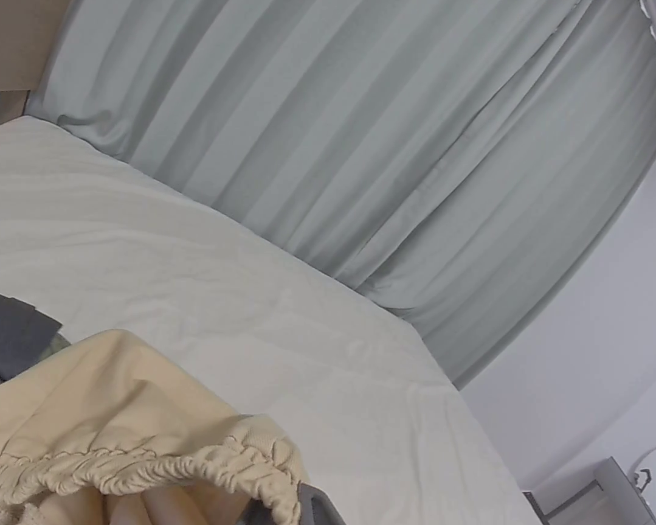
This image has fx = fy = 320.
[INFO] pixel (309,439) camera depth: 44 centimeters.
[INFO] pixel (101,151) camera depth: 90 centimeters.
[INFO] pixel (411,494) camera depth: 48 centimeters.
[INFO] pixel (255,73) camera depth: 96 centimeters.
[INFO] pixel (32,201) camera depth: 44 centimeters.
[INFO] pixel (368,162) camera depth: 125 centimeters.
